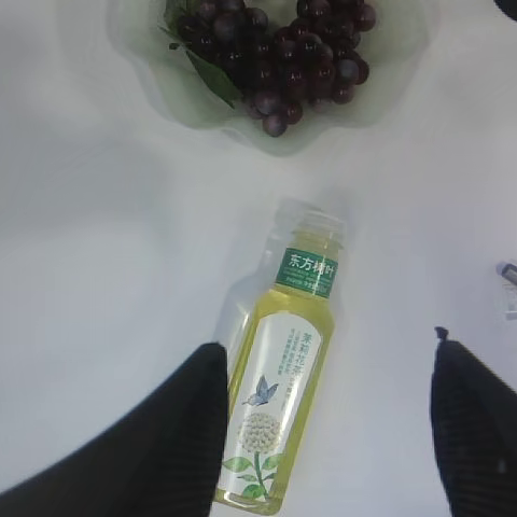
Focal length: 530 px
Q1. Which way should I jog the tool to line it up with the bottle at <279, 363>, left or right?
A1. Left

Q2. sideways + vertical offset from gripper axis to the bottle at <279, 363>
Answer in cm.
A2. Left by 3.1 cm, down by 12.8 cm

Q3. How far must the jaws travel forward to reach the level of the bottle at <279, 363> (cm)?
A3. 19.6 cm

